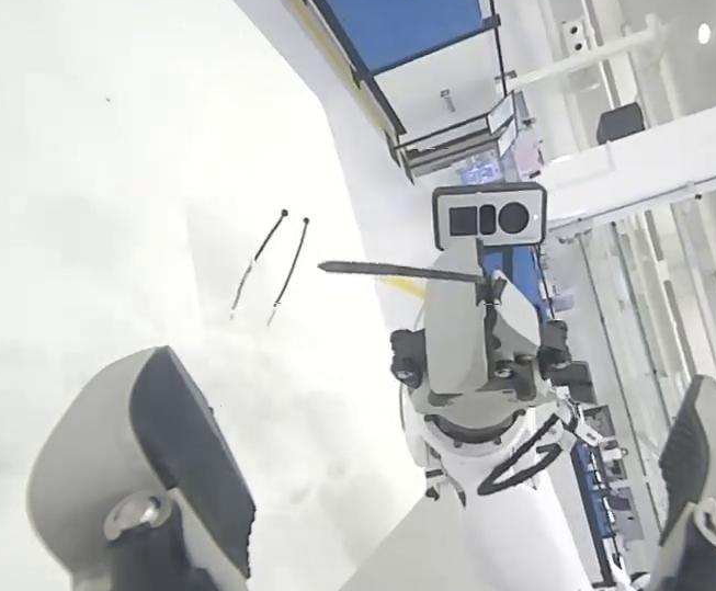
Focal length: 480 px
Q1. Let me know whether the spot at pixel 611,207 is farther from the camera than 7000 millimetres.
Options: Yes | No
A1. No

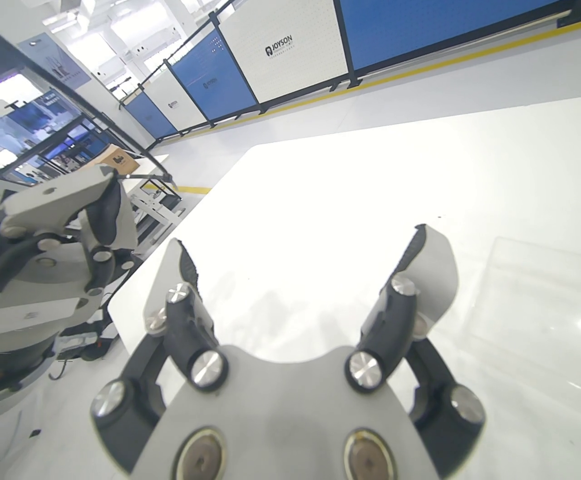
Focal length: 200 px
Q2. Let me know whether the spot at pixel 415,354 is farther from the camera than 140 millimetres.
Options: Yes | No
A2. No

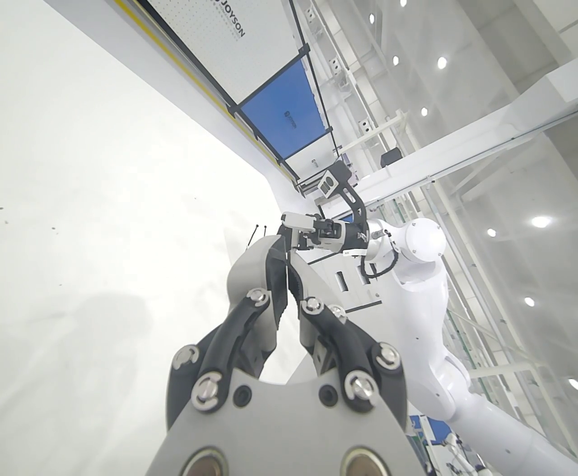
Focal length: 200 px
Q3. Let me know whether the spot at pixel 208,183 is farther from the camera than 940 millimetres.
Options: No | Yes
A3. No

